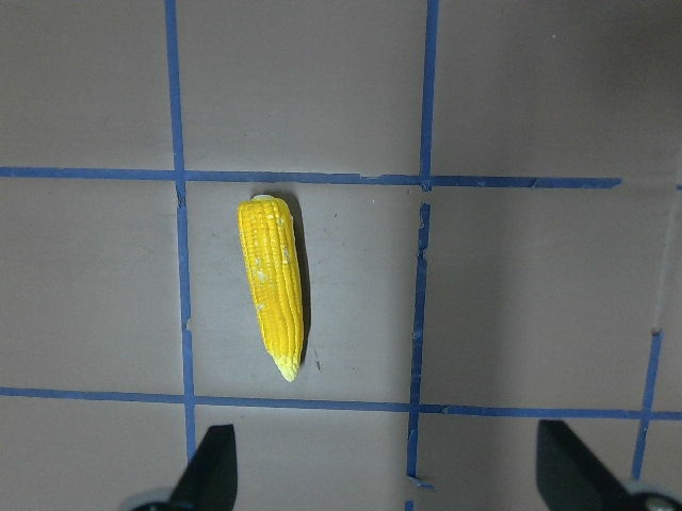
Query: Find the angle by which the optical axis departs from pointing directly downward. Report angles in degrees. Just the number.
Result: 12
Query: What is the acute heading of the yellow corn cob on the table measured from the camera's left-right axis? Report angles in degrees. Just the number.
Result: 83
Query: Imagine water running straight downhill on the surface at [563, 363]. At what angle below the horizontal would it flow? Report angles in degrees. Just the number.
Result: 0
